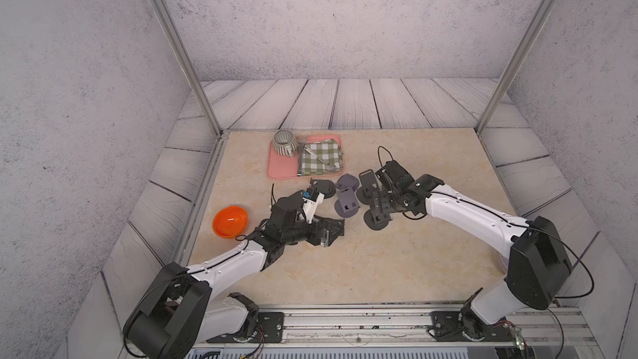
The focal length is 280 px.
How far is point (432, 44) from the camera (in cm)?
98.1
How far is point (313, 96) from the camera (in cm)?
113.9
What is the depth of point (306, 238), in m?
0.75
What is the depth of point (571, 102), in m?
0.79
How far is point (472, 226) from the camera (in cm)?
51.7
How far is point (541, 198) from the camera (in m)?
0.92
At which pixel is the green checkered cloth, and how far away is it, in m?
(329, 151), 1.144 m
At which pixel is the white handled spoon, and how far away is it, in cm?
(331, 167), 107.8 cm
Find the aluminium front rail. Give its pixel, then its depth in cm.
(559, 330), 74.2 cm
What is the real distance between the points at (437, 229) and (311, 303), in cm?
47.1
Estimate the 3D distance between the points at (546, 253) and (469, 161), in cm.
69.4
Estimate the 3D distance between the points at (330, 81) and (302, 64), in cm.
12.7
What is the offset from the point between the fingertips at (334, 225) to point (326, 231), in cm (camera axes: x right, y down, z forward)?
-2.1, -0.9, -10.0
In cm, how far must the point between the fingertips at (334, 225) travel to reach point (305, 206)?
12.3
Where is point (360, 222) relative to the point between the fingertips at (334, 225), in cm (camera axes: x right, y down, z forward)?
9.1, 2.2, 11.5
